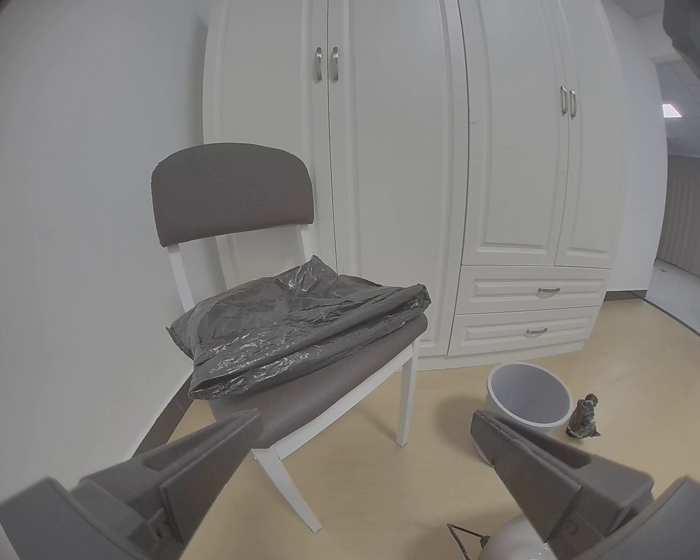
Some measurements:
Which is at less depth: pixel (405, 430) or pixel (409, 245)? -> pixel (405, 430)
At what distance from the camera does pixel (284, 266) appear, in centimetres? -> 73.6 cm
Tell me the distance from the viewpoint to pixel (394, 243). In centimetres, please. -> 69.3 cm
